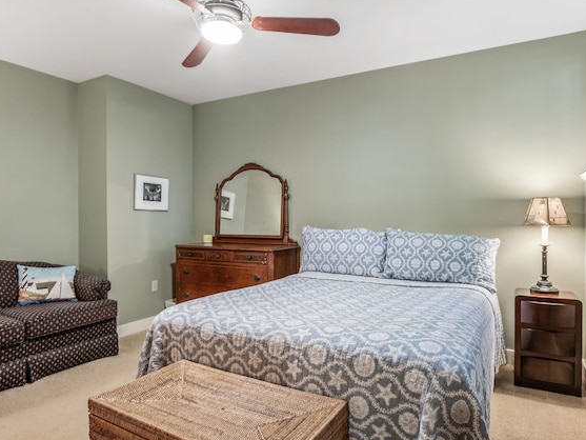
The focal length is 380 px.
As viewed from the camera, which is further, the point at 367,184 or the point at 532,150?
the point at 367,184

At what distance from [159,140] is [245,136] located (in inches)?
38.0

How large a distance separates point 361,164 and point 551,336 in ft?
6.69

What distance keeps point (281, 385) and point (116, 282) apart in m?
2.86

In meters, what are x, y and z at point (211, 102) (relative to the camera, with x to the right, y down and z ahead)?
(-0.97, -1.41, 4.57)

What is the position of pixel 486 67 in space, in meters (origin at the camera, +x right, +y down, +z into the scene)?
(1.60, -1.26, 3.12)

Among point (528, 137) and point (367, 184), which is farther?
point (367, 184)

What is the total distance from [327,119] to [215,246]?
67.4 inches

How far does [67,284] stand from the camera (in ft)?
10.8

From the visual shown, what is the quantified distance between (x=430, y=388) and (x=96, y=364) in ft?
9.19

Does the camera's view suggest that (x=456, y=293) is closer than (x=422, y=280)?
Yes

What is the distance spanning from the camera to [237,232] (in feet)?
14.0

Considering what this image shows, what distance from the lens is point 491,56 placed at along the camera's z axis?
310 cm

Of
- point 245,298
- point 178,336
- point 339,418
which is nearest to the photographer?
point 339,418

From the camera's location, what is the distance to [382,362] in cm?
135

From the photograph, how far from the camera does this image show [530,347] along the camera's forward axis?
258cm

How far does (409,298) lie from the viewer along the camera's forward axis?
2261 millimetres

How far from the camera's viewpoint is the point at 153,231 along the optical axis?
166 inches

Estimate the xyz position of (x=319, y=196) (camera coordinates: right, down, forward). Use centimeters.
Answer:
(27, -24, 388)

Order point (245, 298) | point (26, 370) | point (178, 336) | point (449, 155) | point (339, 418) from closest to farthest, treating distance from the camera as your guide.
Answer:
point (339, 418), point (178, 336), point (245, 298), point (26, 370), point (449, 155)

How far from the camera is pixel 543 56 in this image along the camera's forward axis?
115 inches

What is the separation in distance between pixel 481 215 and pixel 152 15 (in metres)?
2.90

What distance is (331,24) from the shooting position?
2.06m
